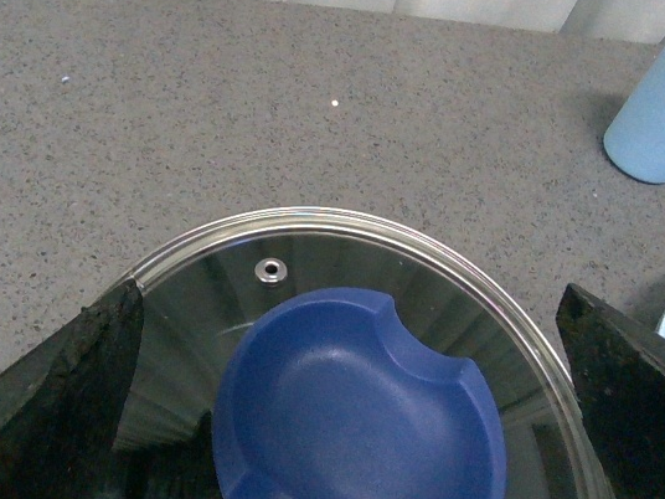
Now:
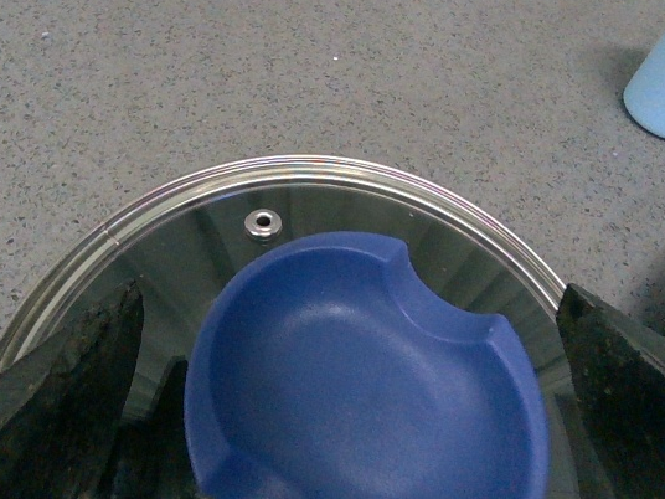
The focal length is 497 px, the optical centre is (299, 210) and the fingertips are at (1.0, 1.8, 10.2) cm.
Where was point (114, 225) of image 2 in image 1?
[139, 270]
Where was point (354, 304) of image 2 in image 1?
[349, 348]
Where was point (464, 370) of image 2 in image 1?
[440, 405]
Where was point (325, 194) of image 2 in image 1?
[325, 242]
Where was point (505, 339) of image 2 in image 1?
[474, 380]
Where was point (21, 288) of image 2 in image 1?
[43, 319]
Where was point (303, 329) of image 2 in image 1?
[307, 369]
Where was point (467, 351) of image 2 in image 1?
[442, 389]
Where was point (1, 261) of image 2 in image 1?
[25, 293]
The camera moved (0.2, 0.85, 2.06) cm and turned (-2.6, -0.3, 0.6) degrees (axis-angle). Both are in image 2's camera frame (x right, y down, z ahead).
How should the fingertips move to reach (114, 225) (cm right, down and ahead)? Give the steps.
In image 1: (139, 270)
Lens distortion: small
Corrected for the turn = (139, 270) rotated by (2.6, 0.3, -0.6) degrees = (143, 249)
Shift in x = 143 - 114 = 29 px
Pixels from centre = 143 - 299 = -156 px
Depth = (focal length × move right - pixels from centre × move ahead) / shift = (497 × 0.2 - (-156) × 2.06) / 29 = (99.4 - (-321.36)) / 29 = 420.76 / 29 = 14.5 cm
Right of the camera = (x - centre x) × depth / focal length = (114 - 299) × 14.5 / 497 = -5.4 cm
Down from the camera = (y - centre y) × depth / focal length = (225 - 210) × 14.5 / 497 = 0.4 cm
From the fingertips = (right, down, depth) - fingertips = (-5.4, 0.4, 14.5) - (1.0, 1.8, 10.2) = (-6.4, -1.4, 4.3) cm
Between the fingers? no
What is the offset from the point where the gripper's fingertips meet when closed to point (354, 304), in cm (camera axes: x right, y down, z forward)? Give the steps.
In image 1: (349, 348)
Lens distortion: small
Corrected for the turn = (349, 348) rotated by (2.6, 0.3, -0.6) degrees = (352, 324)
Shift in y = 324 - 304 = 20 px
Pixels from centre = 324 - 210 = 114 px
Depth = (focal length × move down - pixels from centre × move ahead) / shift = (497 × 0.85 - 114 × 2.06) / 20 = (422.45 - 234.84) / 20 = 187.61 / 20 = 9.4 cm
Right of the camera = (x - centre x) × depth / focal length = (354 - 299) × 9.4 / 497 = 1.0 cm
Down from the camera = (y - centre y) × depth / focal length = (304 - 210) × 9.4 / 497 = 1.8 cm
From the fingertips = (right, down, depth) - fingertips = (1.0, 1.8, 9.4) - (1.0, 1.8, 10.2) = (0.0, 0.0, -0.8) cm
Between the fingers? yes
